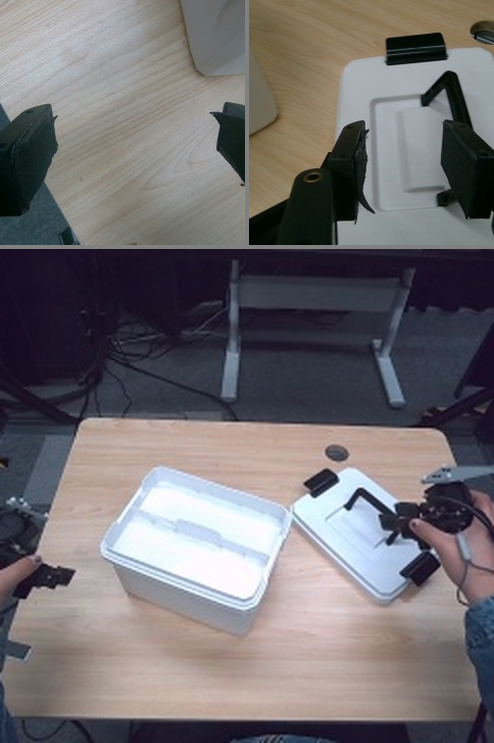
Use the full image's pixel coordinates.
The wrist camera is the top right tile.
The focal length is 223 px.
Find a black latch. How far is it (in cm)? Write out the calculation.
Pixel: (414, 48)
Endpoints: (386, 51), (445, 45)
Size in the image = sqrt((445 - 386)^2 + (51 - 45)^2) = 59 px
True size ≈ 6.5 cm
Depth = focal length * true size / size in the image = 223 * 6.5 / 59 = 24.6 cm
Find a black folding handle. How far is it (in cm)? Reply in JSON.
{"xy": [456, 94], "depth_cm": 17.6}
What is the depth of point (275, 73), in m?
0.29
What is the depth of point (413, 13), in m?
0.33
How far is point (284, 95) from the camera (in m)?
0.28
